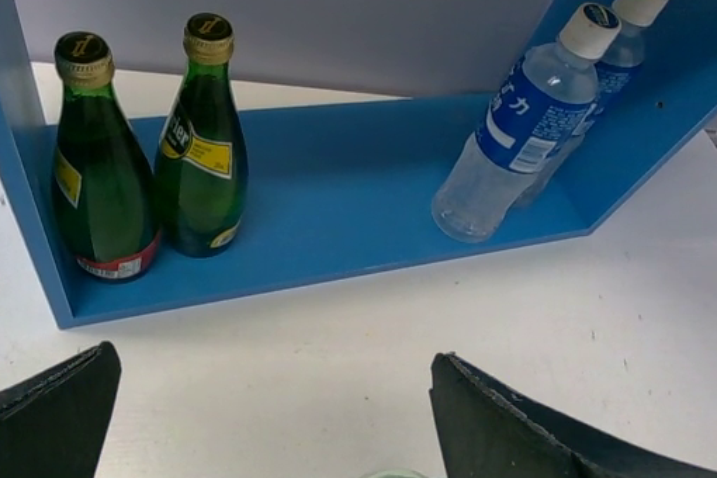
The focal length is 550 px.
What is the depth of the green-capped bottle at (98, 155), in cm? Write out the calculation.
True span ≈ 5.2 cm
Edge pixels: (54, 162), (140, 150)
Span in pixels = √((140 − 54)² + (162 − 150)²) = 87 px
Depth = focal length × true span ÷ span in pixels = 550 × 5.2 ÷ 87 = 32.9 cm
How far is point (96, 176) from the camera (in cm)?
33.0
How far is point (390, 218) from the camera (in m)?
0.511
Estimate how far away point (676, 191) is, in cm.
62.4
